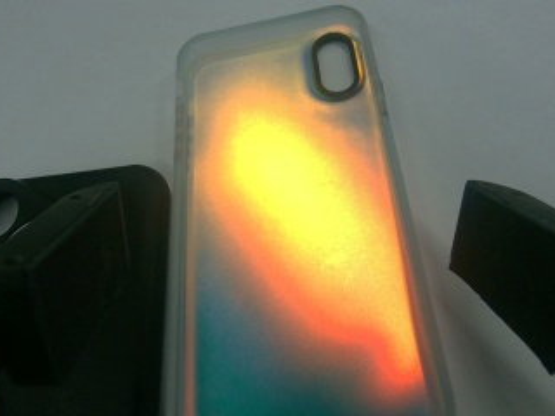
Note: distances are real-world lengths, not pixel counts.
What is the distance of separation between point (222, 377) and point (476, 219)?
8.1 cm

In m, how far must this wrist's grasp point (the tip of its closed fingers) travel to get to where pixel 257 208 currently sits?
0.022

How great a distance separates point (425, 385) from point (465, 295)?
2.8cm

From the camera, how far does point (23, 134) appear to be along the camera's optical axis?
15.7 centimetres

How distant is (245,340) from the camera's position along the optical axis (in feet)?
0.373

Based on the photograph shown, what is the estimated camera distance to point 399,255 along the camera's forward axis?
0.386 ft

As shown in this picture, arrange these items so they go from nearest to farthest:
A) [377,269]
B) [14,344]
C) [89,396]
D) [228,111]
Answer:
[14,344]
[89,396]
[377,269]
[228,111]

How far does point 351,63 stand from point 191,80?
65 mm

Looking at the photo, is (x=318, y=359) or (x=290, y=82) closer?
(x=318, y=359)

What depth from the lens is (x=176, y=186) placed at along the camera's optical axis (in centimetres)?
13.7

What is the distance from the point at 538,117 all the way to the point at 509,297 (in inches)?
3.21

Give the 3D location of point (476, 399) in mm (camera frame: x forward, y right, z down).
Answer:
(101, 52, 50)

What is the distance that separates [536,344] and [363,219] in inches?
2.32

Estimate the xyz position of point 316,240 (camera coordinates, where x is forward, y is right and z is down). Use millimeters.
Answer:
(123, 12, 10)

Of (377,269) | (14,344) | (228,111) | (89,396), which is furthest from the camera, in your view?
(228,111)

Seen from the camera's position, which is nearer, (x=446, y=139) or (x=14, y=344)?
(x=14, y=344)

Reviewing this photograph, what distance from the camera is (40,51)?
17.6 centimetres

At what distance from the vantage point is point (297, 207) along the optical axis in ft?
0.420

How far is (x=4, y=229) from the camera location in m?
0.132

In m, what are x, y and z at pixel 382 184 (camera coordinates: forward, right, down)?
(0.127, 0.035, -0.008)

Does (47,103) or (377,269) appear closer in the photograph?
(377,269)

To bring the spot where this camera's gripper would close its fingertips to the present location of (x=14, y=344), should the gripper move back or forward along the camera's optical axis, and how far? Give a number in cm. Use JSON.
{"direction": "back", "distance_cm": 5.1}

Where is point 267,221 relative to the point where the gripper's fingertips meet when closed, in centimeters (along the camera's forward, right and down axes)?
(1.5, -0.8, -0.2)

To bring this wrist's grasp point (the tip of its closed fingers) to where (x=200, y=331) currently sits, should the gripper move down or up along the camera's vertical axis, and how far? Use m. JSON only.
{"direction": "down", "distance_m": 0.032}

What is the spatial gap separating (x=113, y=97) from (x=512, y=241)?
15.3 cm

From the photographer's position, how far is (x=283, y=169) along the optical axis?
0.441 feet

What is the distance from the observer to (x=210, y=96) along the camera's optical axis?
15.2 centimetres
